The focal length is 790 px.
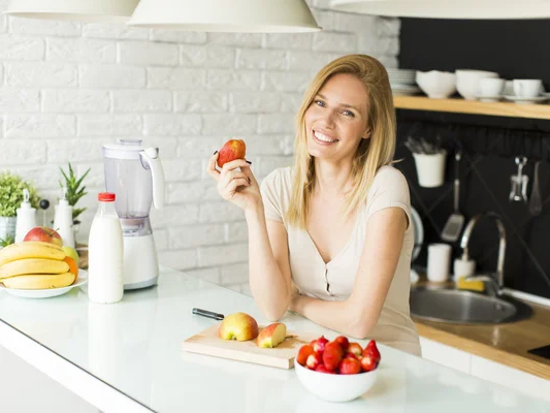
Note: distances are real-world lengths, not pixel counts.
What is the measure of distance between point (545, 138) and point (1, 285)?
2.10m

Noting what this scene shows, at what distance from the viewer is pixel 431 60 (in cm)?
358

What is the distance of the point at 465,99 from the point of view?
10.6 feet

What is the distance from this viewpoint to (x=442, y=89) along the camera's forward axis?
3.28m

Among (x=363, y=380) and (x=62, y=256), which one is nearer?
(x=363, y=380)

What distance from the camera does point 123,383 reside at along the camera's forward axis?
1543 mm

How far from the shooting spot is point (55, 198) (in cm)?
277

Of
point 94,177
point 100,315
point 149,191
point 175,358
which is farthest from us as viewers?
point 94,177

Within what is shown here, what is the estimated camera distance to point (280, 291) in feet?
6.71

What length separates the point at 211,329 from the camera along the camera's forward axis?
5.92ft

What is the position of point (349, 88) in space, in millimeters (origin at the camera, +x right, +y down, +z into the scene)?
(203, -322, 2172)

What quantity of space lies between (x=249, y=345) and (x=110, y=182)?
879 mm

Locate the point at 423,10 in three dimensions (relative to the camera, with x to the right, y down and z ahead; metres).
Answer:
(0.24, -0.31, 1.27)

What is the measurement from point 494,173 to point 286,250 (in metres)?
1.44

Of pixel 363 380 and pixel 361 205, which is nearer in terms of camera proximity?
pixel 363 380

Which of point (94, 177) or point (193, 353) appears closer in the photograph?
point (193, 353)

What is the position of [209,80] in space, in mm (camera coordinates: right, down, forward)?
(-253, -493, 3092)

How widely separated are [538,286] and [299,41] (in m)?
1.40

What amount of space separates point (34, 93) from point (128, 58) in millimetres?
378

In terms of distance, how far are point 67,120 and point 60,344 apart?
1.18 meters

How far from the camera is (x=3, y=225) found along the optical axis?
8.40 ft

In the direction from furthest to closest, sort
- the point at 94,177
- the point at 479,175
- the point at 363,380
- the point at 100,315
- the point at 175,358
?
1. the point at 479,175
2. the point at 94,177
3. the point at 100,315
4. the point at 175,358
5. the point at 363,380

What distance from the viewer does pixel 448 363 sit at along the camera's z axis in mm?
2872
